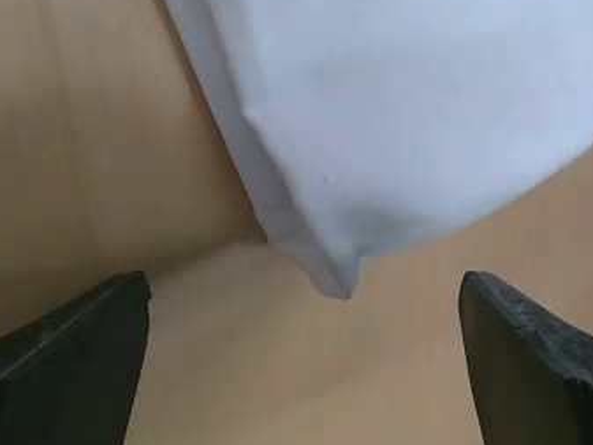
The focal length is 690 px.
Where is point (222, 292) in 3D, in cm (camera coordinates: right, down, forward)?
(-1.8, 1.7, 16.7)

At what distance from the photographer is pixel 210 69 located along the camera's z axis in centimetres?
13.9

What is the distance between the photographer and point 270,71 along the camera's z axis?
0.432 feet

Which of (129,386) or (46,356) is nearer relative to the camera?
(46,356)

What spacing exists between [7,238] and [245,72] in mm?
56

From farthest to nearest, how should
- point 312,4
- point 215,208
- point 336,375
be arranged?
1. point 336,375
2. point 215,208
3. point 312,4

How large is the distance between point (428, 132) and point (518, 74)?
0.027 metres

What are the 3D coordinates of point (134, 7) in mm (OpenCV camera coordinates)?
(-31, -41, 131)

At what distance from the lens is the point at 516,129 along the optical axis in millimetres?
159

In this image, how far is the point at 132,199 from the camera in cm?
14.6

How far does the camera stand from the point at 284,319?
0.590 ft

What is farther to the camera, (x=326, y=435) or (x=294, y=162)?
(x=326, y=435)

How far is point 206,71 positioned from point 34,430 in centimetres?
7.5

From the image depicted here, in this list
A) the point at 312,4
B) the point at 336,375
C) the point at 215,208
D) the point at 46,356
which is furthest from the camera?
the point at 336,375

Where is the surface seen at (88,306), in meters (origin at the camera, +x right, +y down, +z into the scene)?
(-0.036, 0.015, 0.122)

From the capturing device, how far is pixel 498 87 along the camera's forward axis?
0.154m

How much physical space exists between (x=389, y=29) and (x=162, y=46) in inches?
1.80

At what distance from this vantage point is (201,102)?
0.145 m

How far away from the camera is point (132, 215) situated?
0.147 m

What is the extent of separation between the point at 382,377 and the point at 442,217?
71 mm

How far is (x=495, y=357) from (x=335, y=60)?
0.065 metres

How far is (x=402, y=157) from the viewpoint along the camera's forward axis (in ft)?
0.489

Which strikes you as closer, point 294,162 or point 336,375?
point 294,162
